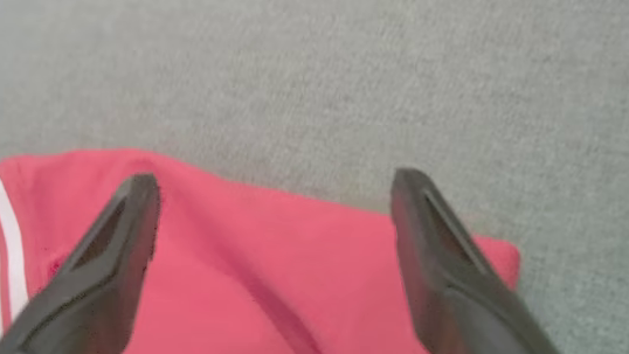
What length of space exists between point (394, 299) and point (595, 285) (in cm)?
5.8

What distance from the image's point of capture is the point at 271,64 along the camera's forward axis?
26.5 centimetres

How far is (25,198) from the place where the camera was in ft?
0.78

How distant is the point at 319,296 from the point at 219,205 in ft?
0.17

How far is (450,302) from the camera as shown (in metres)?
0.08

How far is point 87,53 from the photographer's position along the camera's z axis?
319mm

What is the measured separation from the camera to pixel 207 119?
0.849 ft

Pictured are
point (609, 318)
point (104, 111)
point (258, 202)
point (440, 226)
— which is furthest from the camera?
point (104, 111)

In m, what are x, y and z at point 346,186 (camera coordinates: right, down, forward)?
(0.012, 0.003, 0.218)

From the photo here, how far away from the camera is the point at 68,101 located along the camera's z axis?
300 millimetres

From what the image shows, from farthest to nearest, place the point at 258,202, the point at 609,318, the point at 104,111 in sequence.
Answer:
the point at 104,111, the point at 258,202, the point at 609,318

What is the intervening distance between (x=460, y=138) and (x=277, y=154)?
2.81 inches

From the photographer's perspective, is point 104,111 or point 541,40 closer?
point 541,40

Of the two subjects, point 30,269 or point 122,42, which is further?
point 122,42

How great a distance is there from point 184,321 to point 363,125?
0.331 ft

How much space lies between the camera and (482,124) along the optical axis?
0.705 ft

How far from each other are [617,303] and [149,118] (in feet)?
0.67

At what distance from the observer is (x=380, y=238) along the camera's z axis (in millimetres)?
189

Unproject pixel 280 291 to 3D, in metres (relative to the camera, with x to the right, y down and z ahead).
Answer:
(-0.011, 0.036, 0.186)

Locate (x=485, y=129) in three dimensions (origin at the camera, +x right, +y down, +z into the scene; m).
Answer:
(0.061, -0.018, 0.213)

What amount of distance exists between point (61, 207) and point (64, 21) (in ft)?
0.55

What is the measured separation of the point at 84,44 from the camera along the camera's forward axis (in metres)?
0.33
